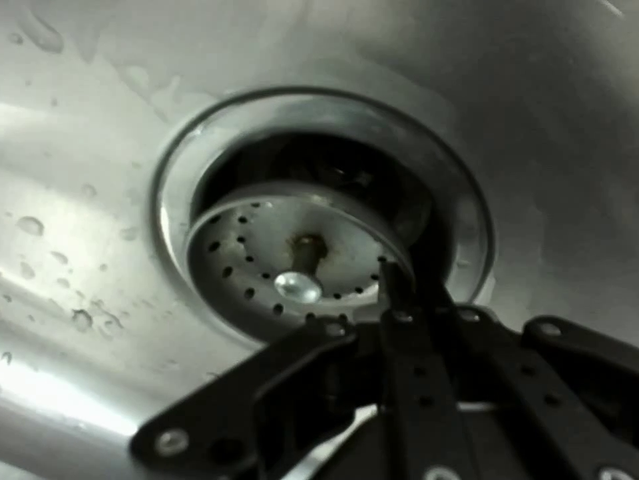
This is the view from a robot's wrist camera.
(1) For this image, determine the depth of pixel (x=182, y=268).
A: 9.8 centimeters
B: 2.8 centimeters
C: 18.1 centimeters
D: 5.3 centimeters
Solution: C: 18.1 centimeters
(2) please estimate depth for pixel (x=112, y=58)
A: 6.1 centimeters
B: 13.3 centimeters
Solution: B: 13.3 centimeters
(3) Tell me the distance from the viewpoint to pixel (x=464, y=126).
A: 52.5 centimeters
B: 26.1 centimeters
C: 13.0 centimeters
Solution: C: 13.0 centimeters
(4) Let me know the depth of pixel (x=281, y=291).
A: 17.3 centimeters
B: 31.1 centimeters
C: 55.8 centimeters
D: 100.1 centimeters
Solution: A: 17.3 centimeters
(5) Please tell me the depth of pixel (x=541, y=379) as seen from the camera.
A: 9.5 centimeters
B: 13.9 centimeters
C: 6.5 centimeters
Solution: A: 9.5 centimeters
